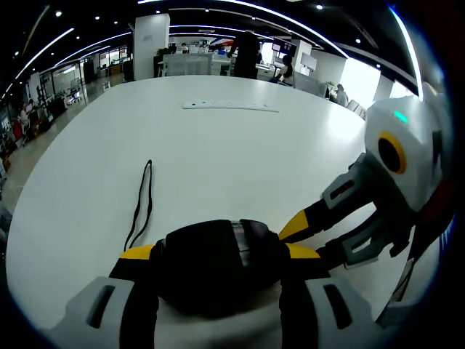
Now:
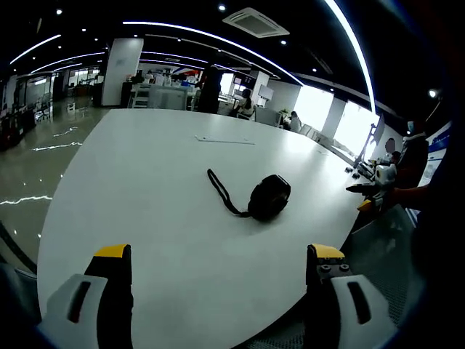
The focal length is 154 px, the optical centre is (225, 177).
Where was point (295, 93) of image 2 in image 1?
[340, 65]
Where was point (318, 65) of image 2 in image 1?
[361, 36]
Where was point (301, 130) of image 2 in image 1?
[349, 106]
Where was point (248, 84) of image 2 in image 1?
[289, 51]
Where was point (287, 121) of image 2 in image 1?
[333, 94]
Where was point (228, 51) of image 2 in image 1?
[263, 19]
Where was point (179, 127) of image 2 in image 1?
[171, 94]
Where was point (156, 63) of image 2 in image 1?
[190, 36]
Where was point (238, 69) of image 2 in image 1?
[278, 38]
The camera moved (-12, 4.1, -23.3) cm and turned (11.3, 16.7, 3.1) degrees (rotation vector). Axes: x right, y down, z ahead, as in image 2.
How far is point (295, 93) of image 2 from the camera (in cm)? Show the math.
Match in image 1: (340, 65)
Lens distortion: too large to triangulate
Estimated depth ≈ 526.0 cm
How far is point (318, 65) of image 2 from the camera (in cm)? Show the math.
Match in image 1: (361, 36)
Lens distortion: too large to triangulate
Estimated depth ≈ 318.7 cm
